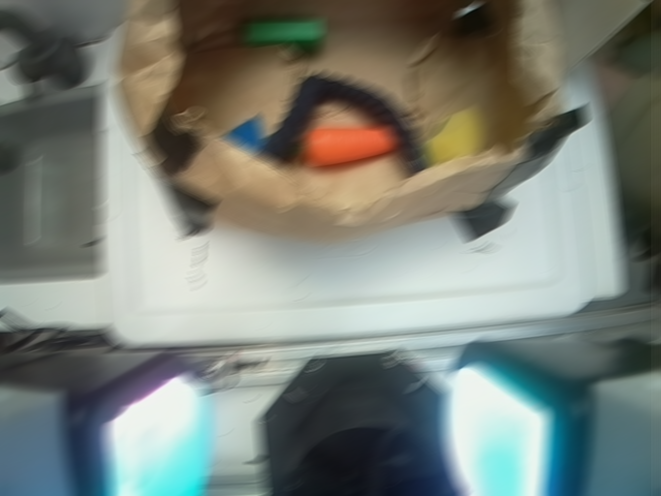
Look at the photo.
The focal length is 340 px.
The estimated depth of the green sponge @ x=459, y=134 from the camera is 24.9cm.
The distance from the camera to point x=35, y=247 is 32.7cm.
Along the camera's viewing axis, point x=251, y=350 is 28.0cm out.
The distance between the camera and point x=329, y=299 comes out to 28.1cm.
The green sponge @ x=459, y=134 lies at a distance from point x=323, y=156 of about 10.3cm.
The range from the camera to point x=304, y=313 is 28.1cm.
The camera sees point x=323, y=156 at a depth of 26.7cm.
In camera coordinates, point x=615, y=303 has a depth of 27.8cm.
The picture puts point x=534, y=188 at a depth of 28.2cm.
